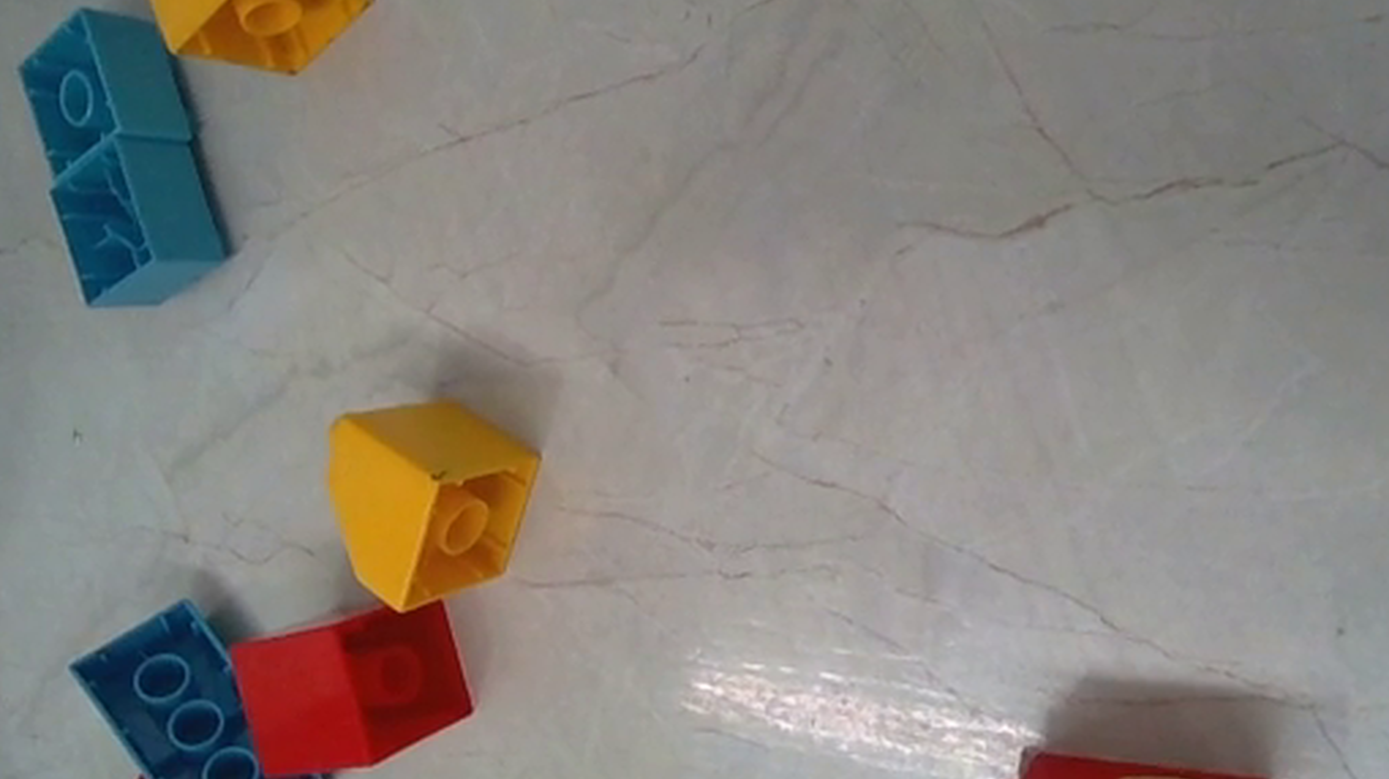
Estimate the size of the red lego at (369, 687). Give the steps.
Physical span ~ 4.8 cm
Edges: (249, 717), (460, 665)
Span in pixels = sqrt((460 - 249)**2 + (717 - 665)**2) = 217 px
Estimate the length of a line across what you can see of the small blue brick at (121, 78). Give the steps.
Physical span ~ 3.7 cm
Edges: (31, 106), (172, 63)
Span in pixels = sqrt((172 - 31)**2 + (106 - 63)**2) = 147 px
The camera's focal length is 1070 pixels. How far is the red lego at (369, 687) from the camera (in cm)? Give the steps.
Depth = focal length * physical span / span in pixels = 1070 * 4.8 / 217 = 23.7 cm
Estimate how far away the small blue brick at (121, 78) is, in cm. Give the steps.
Depth = focal length * physical span / span in pixels = 1070 * 3.7 / 147 = 26.9 cm
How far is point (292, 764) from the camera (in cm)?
24.0
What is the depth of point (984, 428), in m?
0.187
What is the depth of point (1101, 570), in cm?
18.1
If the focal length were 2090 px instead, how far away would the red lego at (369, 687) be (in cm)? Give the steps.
Depth = focal length * physical span / span in pixels = 2090 * 4.8 / 217 = 46.2 cm
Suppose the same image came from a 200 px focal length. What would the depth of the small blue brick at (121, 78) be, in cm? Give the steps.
Depth = focal length * physical span / span in pixels = 200 * 3.7 / 147 = 5.0 cm
